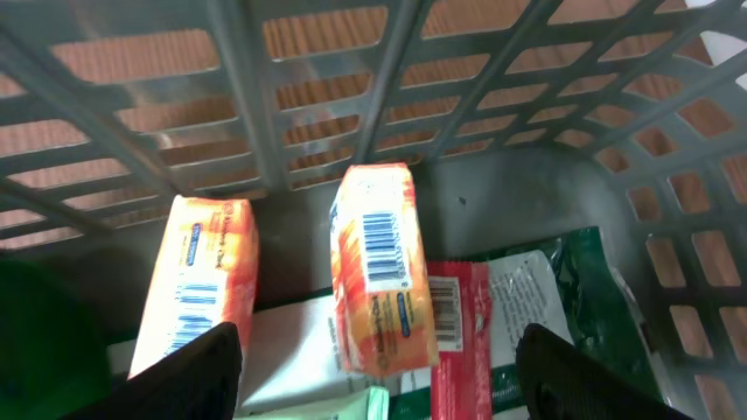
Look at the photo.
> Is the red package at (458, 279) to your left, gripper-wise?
no
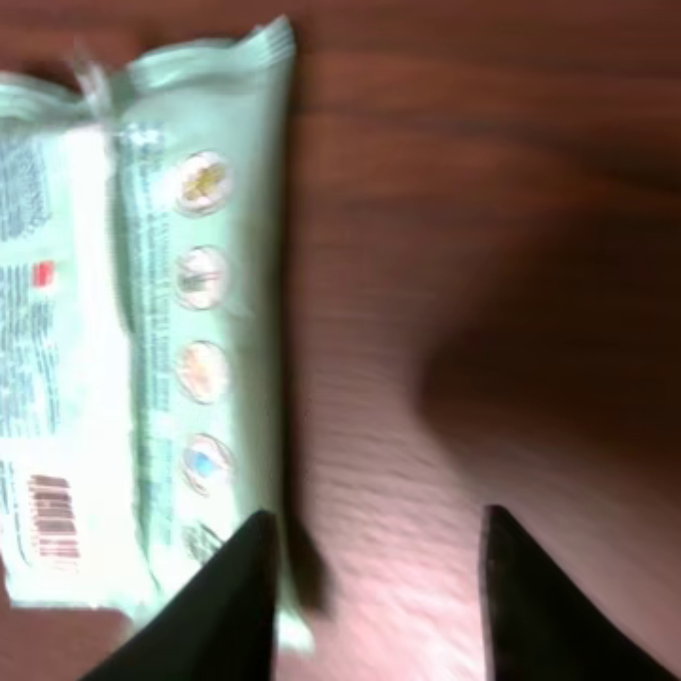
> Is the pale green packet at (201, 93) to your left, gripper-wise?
yes
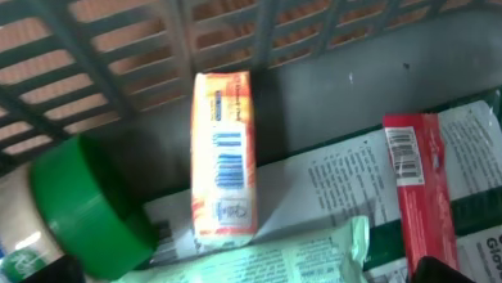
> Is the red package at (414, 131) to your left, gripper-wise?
no
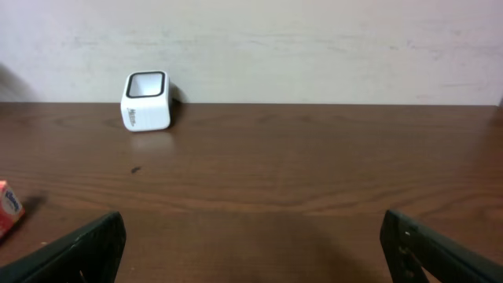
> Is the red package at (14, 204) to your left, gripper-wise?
yes
